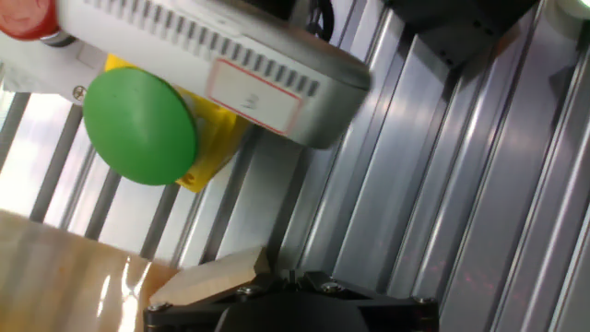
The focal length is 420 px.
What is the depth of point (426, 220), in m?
0.291
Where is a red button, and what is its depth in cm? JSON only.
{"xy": [28, 15], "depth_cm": 19.0}
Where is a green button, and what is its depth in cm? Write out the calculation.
Pixel: (138, 120)
Edge pixels: (109, 71), (171, 182)
Apparent size = sqrt((171 - 109)^2 + (182 - 71)^2) = 127 px
Real size ≈ 5.8 cm
Depth = focal length * real size / apparent size = 420 * 5.8 / 127 = 19.2 cm
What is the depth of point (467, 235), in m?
0.291
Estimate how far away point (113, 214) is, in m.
0.287
